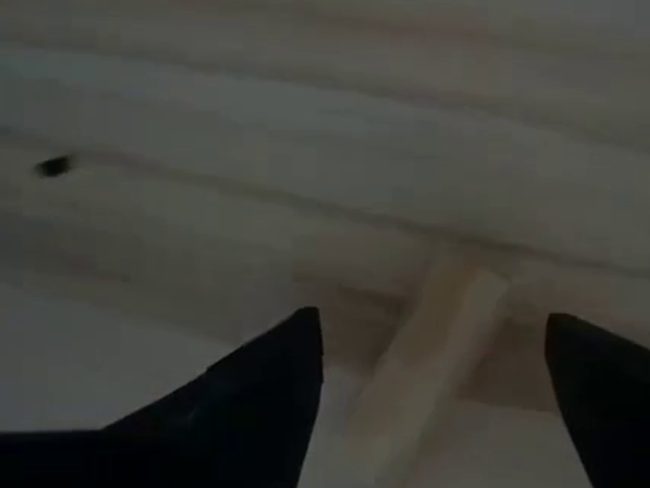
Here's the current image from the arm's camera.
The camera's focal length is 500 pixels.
Query: What's the z-distance of the surface at x=571, y=471 from the camera?
[a] 0.304 m [b] 0.157 m
Result: [b] 0.157 m
Query: Which of these two is further from the camera: the bar at x=429, y=354, the surface at x=600, y=366?
[a] the surface at x=600, y=366 [b] the bar at x=429, y=354
Result: [b] the bar at x=429, y=354
Query: I'd like to know the distance between the surface at x=481, y=244 and the bar at x=429, y=354.
[a] 0.006 m [b] 0.021 m [c] 0.011 m [d] 0.040 m
Result: [d] 0.040 m
Query: From the camera, how far is the surface at x=632, y=141?
[a] 0.145 m [b] 0.254 m
Result: [a] 0.145 m
Query: What's the z-distance of the surface at x=439, y=42 from the camera?
[a] 0.156 m [b] 0.073 m
Result: [a] 0.156 m
